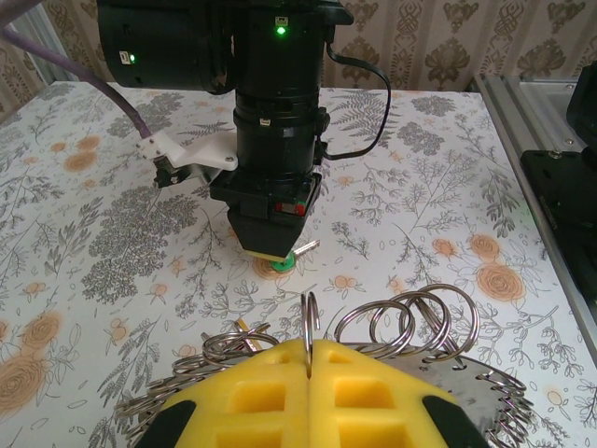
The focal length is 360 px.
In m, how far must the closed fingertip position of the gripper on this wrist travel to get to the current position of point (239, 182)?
0.175

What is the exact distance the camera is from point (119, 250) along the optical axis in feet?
1.177

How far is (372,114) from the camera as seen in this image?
0.514 meters

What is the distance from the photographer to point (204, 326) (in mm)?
300

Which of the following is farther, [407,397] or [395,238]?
[395,238]

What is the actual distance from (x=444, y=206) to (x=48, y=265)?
40.3 cm

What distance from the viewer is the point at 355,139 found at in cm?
47.4

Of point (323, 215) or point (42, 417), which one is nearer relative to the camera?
point (42, 417)

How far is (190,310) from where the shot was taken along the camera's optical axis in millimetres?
310

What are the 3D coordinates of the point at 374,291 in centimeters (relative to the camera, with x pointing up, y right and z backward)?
(-5.8, 6.3, -31.6)

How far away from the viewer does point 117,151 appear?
474 mm

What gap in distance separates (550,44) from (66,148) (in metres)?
0.708

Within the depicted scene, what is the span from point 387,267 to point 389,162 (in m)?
0.156

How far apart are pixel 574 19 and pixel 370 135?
343mm

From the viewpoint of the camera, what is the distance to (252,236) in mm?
288

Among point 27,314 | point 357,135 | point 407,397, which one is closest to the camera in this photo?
point 407,397

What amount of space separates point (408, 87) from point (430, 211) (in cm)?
32.1

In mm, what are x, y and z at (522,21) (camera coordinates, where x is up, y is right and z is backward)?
(292, 319, -518)

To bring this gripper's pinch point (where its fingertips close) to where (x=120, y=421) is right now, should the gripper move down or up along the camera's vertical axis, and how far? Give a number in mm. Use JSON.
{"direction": "down", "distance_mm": 103}

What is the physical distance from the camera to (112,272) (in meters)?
0.341

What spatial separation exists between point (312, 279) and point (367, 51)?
0.418 m

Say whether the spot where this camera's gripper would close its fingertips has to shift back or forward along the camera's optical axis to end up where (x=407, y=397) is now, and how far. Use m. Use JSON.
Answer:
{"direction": "back", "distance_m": 0.030}

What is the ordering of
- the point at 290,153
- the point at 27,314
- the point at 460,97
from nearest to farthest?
the point at 290,153 < the point at 27,314 < the point at 460,97

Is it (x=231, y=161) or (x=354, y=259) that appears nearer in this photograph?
(x=231, y=161)

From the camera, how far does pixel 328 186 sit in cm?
41.3

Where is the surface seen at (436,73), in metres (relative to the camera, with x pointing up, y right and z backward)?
(0.247, 0.219, -0.589)

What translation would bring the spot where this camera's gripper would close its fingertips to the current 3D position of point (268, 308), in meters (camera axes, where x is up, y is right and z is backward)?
(-0.037, -0.030, -0.216)
